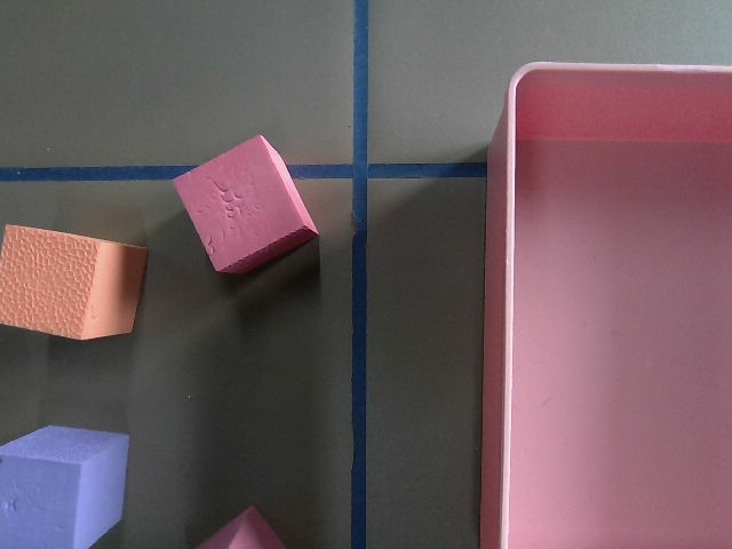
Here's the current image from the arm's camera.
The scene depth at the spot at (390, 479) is 36.2 centimetres.
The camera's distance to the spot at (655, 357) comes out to 35.4 centimetres.
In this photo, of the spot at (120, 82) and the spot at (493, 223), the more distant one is the spot at (120, 82).
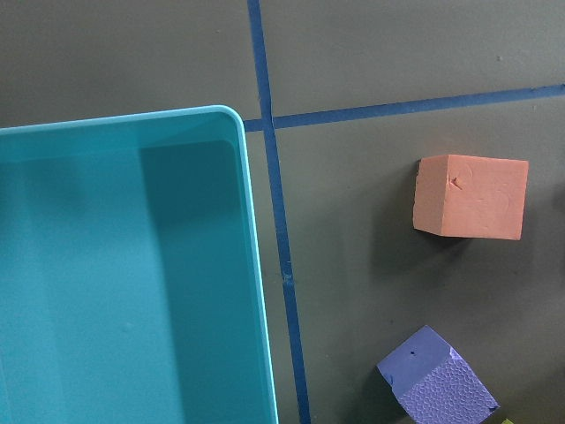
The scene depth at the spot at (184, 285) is 35.2 centimetres.
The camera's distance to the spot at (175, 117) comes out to 24.3 centimetres.
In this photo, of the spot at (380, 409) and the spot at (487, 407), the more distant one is the spot at (380, 409).
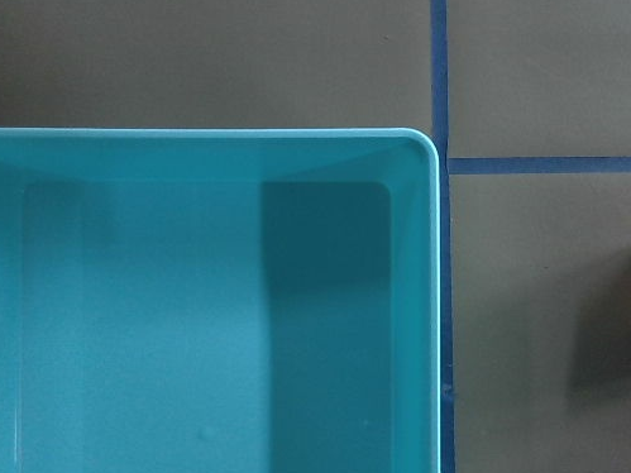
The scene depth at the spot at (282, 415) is 35.0 centimetres.
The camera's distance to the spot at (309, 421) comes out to 35.0 centimetres.
